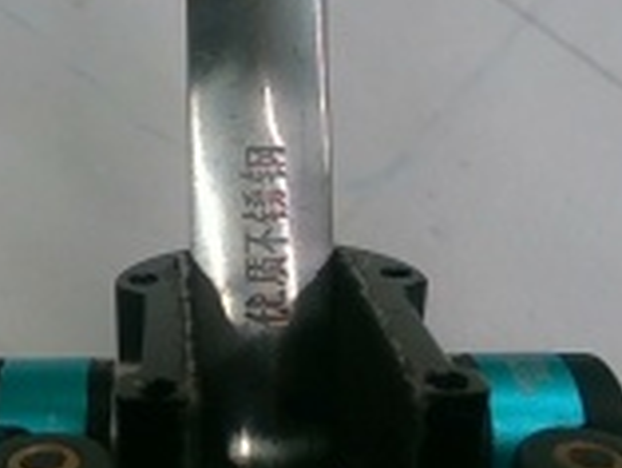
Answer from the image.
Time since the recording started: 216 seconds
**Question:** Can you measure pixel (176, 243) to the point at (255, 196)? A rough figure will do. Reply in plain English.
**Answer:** Somewhere around 7cm.

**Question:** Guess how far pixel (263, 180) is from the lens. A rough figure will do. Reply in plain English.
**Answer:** It's about 10cm away.

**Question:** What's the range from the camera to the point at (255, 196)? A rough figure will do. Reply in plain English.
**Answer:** Depth: 10cm.

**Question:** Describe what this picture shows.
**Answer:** A shiny metal strip with Chinese characters on it extends up from between the black jaws of a gripper, against a pale grey surface.

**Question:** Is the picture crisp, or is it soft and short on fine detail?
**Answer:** It is rather soft and a bit blurry, with little fine detail.

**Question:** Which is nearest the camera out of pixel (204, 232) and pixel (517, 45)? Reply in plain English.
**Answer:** I'd say pixel (204, 232).

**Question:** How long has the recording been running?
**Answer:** 216 seconds

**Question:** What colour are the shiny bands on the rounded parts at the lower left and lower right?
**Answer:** They are teal, a bluish green.

